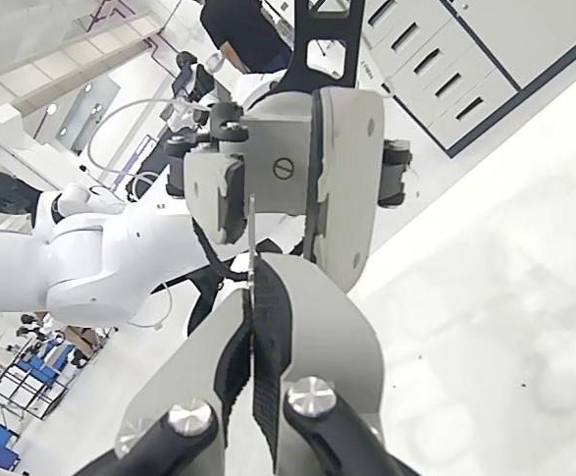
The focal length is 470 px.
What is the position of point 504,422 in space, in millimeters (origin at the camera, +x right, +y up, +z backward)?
(132, -110, -283)

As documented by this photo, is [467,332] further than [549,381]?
Yes

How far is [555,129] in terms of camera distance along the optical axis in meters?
0.443

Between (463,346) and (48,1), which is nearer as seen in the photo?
(463,346)

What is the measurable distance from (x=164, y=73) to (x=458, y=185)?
6.093 m

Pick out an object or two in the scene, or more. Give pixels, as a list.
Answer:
- key (252, 243)

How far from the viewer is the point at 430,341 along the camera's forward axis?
1.274ft

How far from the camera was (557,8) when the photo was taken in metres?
1.885

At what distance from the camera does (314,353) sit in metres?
0.095

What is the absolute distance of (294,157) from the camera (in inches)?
7.69

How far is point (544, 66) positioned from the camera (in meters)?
1.993

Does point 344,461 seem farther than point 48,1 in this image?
No

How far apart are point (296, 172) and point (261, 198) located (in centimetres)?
1.8

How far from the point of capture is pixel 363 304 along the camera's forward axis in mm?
523

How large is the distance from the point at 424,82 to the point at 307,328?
2.134 meters

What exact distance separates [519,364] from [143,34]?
668.5 centimetres

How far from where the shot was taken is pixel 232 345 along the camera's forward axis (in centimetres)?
10.5

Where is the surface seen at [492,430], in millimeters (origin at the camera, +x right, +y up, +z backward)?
(126, -117, -287)
